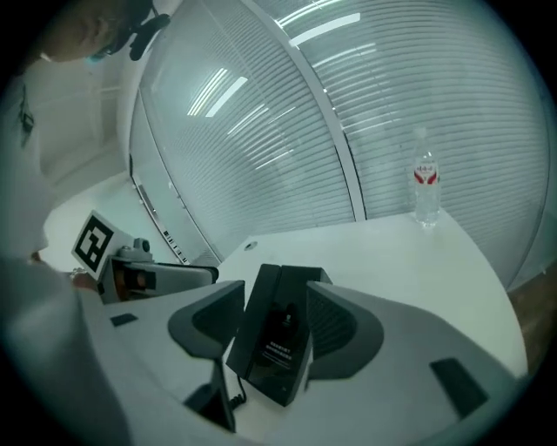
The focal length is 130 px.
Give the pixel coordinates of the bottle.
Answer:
(425, 186)

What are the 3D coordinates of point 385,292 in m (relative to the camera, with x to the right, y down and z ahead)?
(0.194, 0.130, 0.182)

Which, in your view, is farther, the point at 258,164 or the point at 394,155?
the point at 258,164

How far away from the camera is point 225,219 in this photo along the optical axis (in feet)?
2.479

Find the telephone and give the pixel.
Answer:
[277, 344]

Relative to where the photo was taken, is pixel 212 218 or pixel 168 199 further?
pixel 168 199

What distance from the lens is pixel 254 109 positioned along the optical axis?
15.42 inches

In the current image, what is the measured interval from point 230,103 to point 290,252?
62.1 cm

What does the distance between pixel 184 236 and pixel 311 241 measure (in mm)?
1347

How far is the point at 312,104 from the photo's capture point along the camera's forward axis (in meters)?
0.318

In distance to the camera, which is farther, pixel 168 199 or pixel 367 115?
pixel 168 199

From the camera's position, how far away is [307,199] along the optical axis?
49.1 cm

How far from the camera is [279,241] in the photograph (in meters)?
0.509

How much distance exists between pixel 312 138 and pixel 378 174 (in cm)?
23.5

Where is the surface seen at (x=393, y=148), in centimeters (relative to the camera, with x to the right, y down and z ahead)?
(33.0, -20.7, 27.7)

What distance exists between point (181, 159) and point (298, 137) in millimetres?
756

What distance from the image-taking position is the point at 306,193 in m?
0.481

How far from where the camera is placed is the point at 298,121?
36.4 centimetres

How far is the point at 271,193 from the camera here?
0.547 meters
